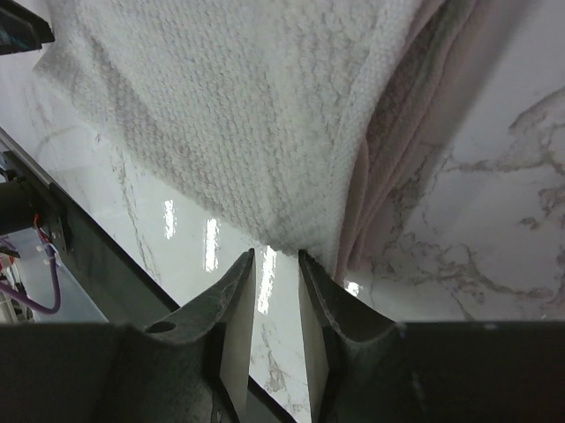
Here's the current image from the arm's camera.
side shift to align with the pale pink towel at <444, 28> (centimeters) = 4.6 right
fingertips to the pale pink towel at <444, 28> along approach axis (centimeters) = 1.5
